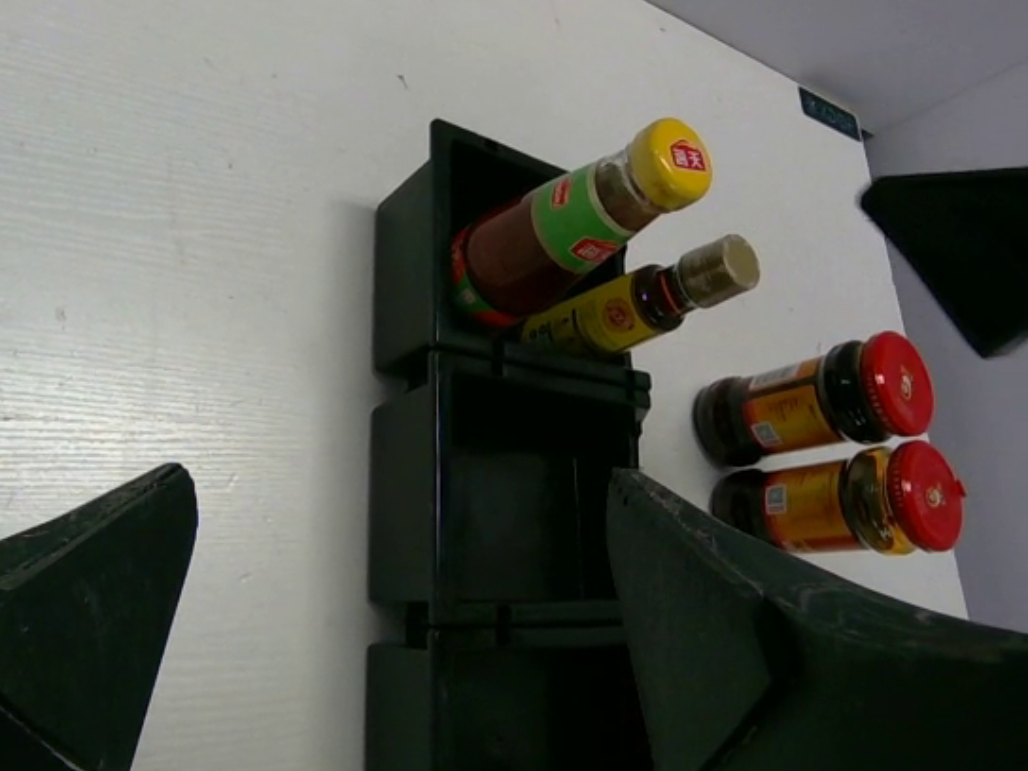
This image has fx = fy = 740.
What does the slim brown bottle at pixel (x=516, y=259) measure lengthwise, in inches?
close to 4.9 in

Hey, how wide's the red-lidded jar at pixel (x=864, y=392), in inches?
Around 2.1 in across.

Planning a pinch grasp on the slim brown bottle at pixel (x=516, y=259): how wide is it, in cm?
The slim brown bottle at pixel (x=516, y=259): about 3.9 cm.

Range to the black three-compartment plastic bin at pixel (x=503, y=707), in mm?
It's 399 mm away.

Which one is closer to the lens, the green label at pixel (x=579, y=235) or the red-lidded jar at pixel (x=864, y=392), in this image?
The green label is in front.

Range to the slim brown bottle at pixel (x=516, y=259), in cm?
Roughly 32.4 cm from the viewpoint.

